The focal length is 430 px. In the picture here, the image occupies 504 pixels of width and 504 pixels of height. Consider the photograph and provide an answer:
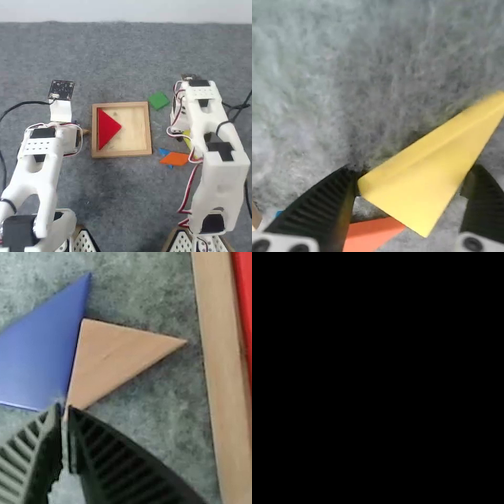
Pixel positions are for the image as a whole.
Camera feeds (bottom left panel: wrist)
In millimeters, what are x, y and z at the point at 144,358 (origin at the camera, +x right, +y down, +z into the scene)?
(5, -6, 127)

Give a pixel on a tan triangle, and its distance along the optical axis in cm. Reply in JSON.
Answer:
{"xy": [112, 354], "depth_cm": 12.6}

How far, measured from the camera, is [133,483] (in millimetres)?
96

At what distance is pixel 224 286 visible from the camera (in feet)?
0.411

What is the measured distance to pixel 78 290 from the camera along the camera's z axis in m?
0.125

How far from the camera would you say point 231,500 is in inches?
5.38

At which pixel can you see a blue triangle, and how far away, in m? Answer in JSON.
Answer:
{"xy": [17, 362], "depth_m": 0.126}

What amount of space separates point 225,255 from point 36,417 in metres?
0.070

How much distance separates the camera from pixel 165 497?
0.301ft

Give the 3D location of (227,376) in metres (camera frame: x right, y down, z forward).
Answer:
(0.030, -0.001, 0.130)

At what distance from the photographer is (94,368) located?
12.7 cm

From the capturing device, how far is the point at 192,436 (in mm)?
138

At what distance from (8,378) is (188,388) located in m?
0.055

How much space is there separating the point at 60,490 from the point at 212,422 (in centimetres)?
5.2

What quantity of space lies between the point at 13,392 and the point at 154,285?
0.053 meters

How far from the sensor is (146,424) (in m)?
0.137
